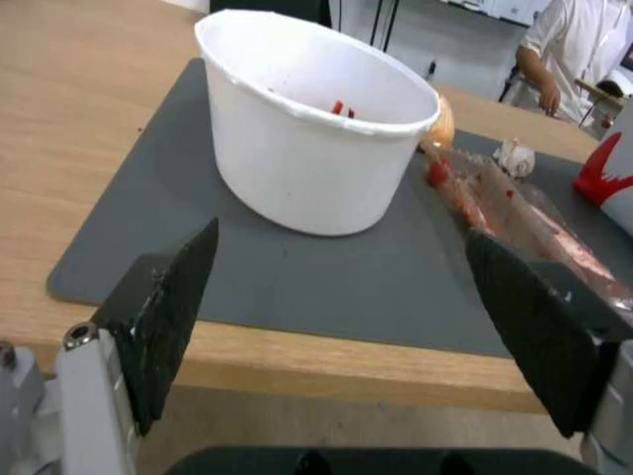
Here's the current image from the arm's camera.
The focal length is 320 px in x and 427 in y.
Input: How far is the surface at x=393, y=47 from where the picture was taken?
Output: 287.2 cm.
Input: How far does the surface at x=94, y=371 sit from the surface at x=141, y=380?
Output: 1.2 cm.
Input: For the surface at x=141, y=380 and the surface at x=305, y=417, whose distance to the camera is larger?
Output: The surface at x=305, y=417.
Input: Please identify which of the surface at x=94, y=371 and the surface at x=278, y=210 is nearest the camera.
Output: The surface at x=94, y=371.
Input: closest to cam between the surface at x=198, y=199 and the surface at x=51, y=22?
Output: The surface at x=198, y=199.
